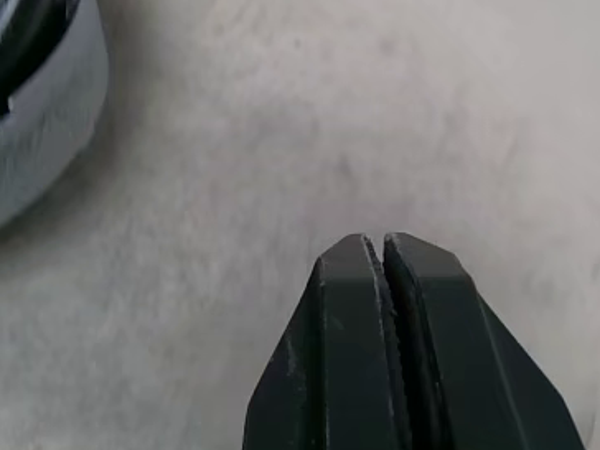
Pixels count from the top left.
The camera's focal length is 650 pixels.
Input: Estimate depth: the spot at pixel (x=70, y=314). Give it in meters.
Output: 0.121 meters
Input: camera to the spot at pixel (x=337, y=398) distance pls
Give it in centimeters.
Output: 6.3 centimeters
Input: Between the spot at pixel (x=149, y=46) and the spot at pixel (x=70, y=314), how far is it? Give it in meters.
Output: 0.068 meters
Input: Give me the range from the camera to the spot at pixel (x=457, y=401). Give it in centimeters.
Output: 6.2 centimeters
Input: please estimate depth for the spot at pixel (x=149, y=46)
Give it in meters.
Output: 0.153 meters
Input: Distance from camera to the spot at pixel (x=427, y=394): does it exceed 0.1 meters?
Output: no
